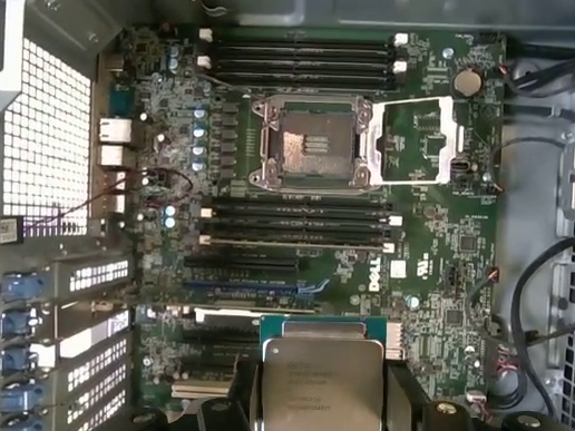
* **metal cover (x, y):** (412, 138)
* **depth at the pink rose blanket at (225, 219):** Not in the image.
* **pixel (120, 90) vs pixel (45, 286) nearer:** Pixel (45, 286).
